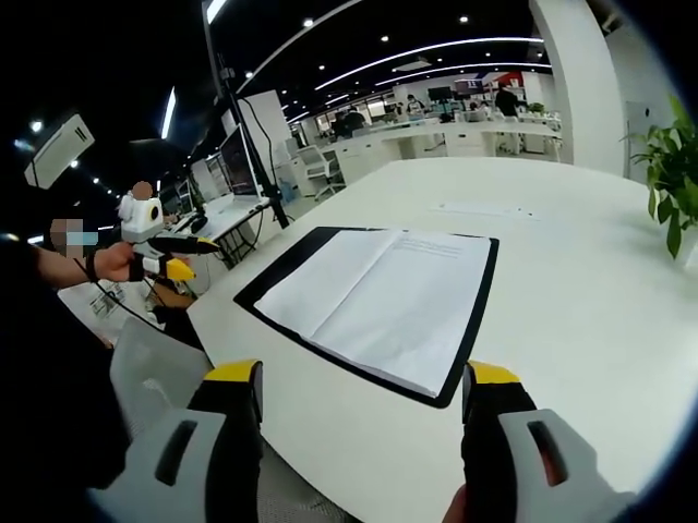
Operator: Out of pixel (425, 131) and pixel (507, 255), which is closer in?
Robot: Pixel (507, 255) is the nearer one.
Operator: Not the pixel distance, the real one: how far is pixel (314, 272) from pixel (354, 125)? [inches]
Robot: The distance is about 186.3 inches.
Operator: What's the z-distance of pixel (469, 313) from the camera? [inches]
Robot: Roughly 10.5 inches.
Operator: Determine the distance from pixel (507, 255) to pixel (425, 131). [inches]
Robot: Just about 99.5 inches.
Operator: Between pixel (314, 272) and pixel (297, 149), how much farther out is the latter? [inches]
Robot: It's 116.7 inches deeper.
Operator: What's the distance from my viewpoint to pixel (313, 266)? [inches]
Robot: 18.9 inches, roughly.
